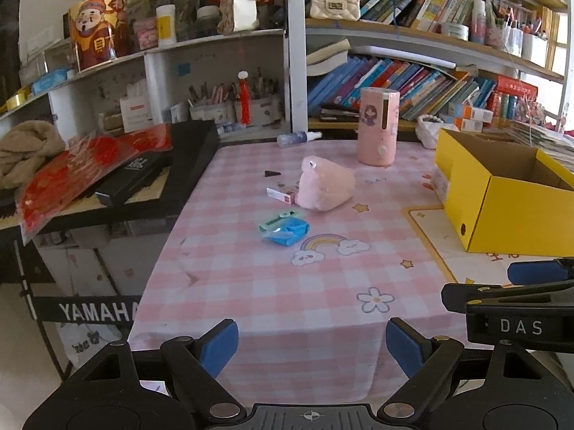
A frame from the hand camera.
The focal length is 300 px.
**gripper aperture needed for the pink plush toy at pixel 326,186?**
About 8.3 centimetres.

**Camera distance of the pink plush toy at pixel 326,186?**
About 41.5 centimetres.

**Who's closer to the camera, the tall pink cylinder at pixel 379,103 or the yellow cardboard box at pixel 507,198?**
The yellow cardboard box.

